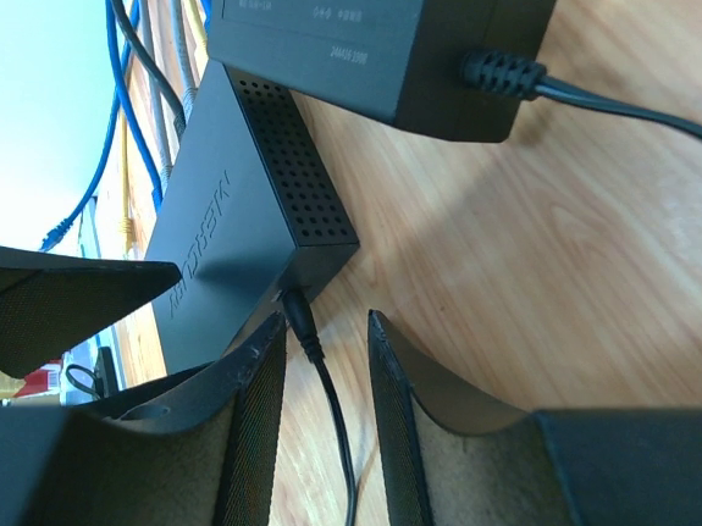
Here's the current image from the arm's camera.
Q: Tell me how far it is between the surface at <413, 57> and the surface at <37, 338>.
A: About 7.0 inches.
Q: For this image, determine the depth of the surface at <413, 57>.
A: About 3.3 inches.
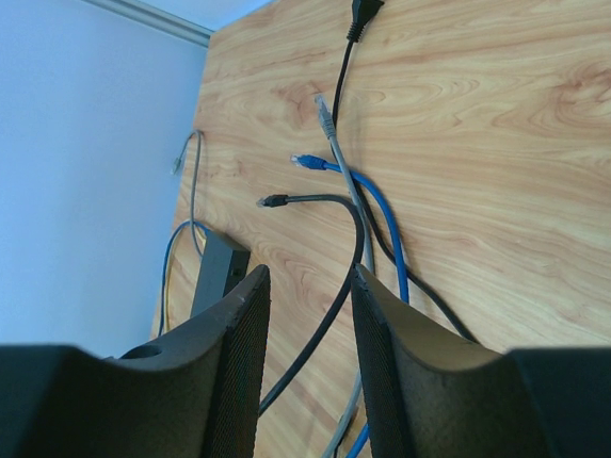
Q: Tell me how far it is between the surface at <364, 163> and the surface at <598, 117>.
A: About 7.4 inches.
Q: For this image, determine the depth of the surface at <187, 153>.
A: About 33.1 inches.
